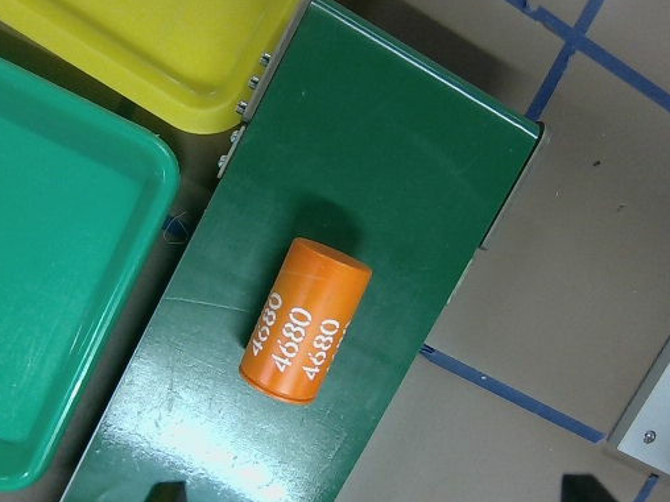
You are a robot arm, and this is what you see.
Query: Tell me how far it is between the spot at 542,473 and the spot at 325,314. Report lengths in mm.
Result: 271
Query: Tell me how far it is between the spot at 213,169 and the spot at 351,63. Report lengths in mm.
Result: 120
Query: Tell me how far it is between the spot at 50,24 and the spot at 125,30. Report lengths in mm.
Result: 44
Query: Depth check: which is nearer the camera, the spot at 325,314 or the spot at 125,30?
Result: spot at 325,314
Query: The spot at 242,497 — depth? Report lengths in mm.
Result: 366
